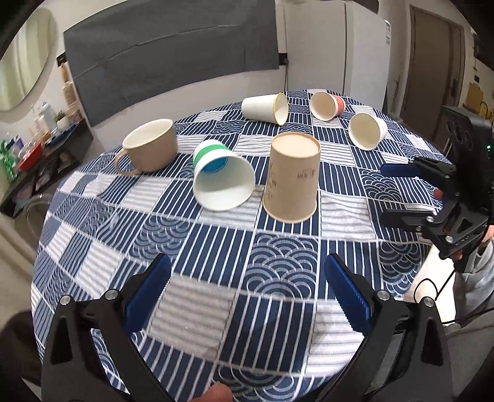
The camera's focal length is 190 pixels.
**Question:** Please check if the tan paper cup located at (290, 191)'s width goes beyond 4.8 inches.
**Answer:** No.

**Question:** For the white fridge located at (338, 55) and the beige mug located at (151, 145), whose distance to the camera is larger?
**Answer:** In terms of distance to the camera, between the white fridge located at (338, 55) and the beige mug located at (151, 145) the larger belongs to the white fridge.

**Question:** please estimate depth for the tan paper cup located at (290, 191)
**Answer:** The tan paper cup located at (290, 191) lies at roughly 191 millimeters from the camera.

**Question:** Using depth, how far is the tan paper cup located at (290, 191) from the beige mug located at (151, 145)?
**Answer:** Measured in 3D, the distance from the tan paper cup located at (290, 191) to the beige mug located at (151, 145) is 220 millimeters.

